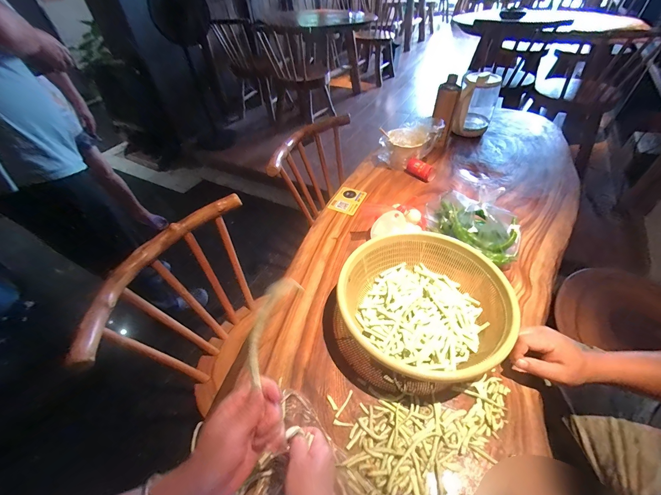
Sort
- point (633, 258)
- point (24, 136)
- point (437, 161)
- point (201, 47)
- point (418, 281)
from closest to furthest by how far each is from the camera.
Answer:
point (418, 281)
point (24, 136)
point (437, 161)
point (633, 258)
point (201, 47)

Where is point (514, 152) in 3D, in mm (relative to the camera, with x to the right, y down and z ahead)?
(712, -366, 1117)

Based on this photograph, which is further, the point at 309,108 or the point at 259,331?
the point at 309,108

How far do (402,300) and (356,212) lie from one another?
36.8 centimetres

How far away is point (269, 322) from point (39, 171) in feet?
2.97

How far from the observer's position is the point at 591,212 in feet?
5.49

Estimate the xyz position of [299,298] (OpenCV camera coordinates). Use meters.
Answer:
(-0.074, 0.122, 0.684)

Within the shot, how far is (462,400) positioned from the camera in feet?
1.71

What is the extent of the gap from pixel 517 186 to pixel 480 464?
83.1 cm

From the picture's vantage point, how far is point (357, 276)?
0.64m

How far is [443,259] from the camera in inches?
26.49

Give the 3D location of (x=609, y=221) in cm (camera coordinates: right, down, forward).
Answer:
(154.3, -14.3, 160.1)

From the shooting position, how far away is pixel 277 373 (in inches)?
22.41

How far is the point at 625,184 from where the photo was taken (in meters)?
1.73

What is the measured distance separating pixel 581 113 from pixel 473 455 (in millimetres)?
2314

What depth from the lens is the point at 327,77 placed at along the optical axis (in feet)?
8.22

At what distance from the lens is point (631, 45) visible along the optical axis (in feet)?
5.39

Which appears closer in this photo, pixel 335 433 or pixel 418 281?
pixel 335 433

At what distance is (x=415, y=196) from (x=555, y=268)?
42.6 cm

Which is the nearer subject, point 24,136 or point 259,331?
point 259,331

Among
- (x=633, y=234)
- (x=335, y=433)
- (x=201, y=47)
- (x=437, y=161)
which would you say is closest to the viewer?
(x=335, y=433)

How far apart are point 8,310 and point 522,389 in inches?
102.69

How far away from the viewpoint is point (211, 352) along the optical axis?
2.763 feet
